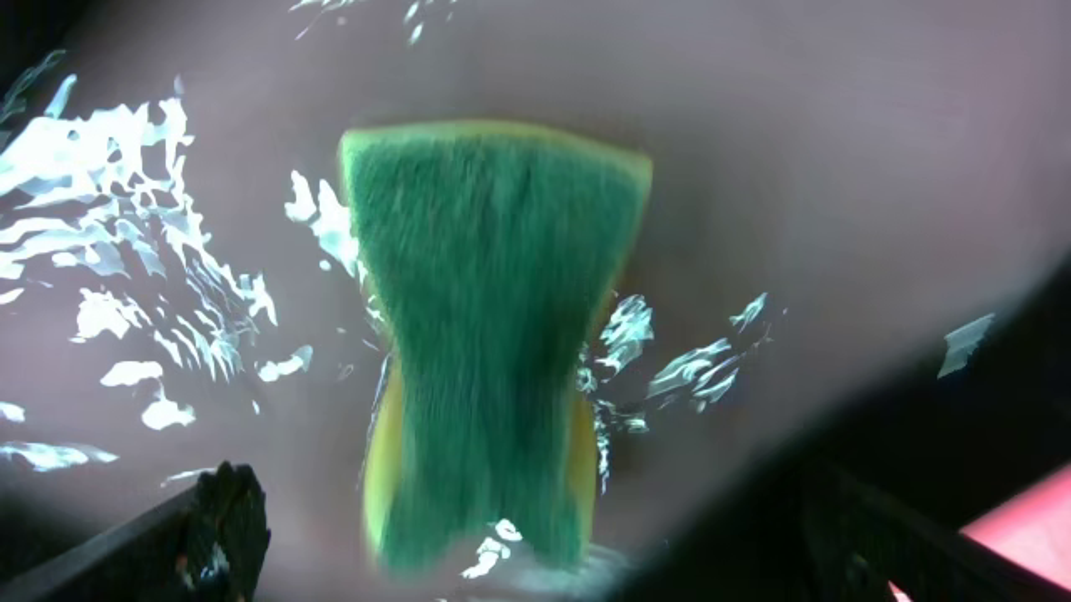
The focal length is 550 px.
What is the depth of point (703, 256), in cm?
12.1
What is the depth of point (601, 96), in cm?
10.7
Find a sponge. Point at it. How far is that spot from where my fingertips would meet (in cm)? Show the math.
Where the fingertips would meet: pixel (531, 493), depth ≈ 9.5 cm
Sponge: pixel (496, 203), depth ≈ 8.9 cm
Ahead = object depth - fingertip depth = 8.9 - 9.5 = -0.6 cm
Right of the fingertips ≈ -0.6 cm
Down from the fingertips ≈ -5.0 cm
Distance = √(ahead² + right² + down²) = √((-0.6)² + (-0.6)² + (-5.0)²) = 5.1 cm
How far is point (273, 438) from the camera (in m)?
0.133
